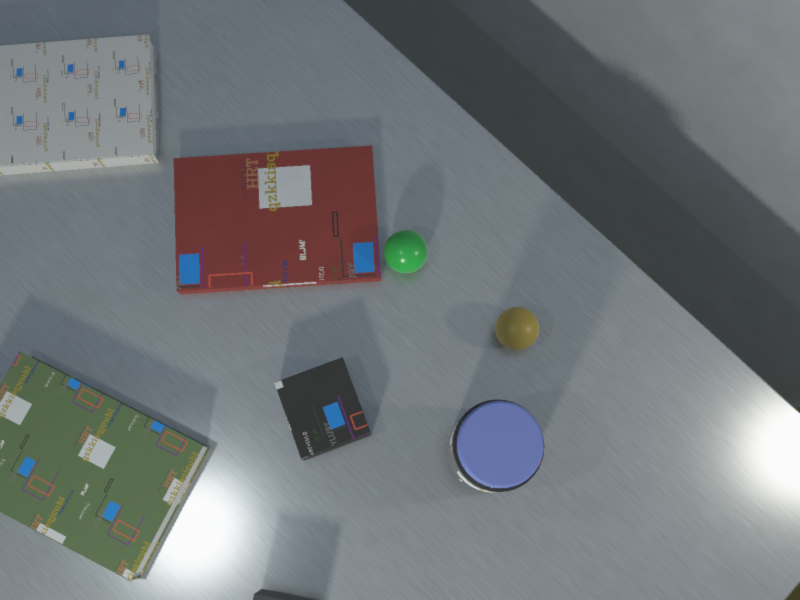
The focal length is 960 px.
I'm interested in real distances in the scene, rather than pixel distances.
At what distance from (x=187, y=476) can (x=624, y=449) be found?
42.4 cm

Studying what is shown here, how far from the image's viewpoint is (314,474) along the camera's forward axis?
931 mm

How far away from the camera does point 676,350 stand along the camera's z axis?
0.957 m

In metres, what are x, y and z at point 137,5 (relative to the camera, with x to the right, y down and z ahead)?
(-0.284, -0.318, 1.034)

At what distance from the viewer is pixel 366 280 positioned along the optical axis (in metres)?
0.964

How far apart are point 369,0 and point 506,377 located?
2.643ft

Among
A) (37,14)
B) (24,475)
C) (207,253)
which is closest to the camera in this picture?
(24,475)

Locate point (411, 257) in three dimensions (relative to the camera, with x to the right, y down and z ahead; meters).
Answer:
(0.011, -0.042, 0.935)

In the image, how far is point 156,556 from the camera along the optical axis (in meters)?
0.915

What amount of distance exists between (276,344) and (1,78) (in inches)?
15.72

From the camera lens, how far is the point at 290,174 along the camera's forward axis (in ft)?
3.206

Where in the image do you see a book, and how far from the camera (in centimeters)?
[275,220], 96.7 centimeters

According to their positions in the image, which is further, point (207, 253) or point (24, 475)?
point (207, 253)

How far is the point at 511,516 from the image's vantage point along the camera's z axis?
0.924 m

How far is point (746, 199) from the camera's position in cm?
110.4

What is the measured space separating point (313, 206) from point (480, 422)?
0.960ft

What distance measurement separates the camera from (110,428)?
907mm

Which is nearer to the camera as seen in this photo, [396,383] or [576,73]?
[396,383]
